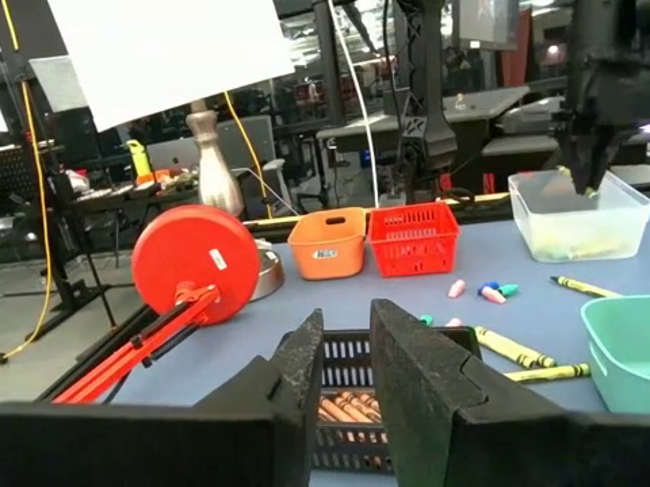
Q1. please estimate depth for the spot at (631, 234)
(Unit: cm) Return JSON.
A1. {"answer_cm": 52.0}

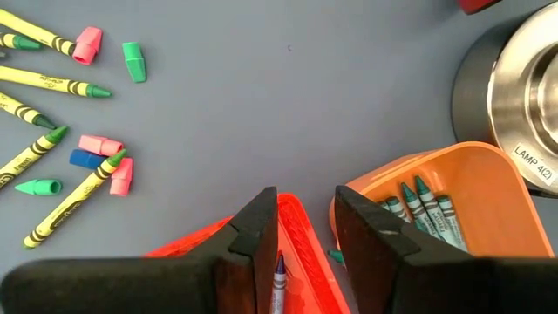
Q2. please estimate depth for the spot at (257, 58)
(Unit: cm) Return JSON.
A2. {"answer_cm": 19.4}

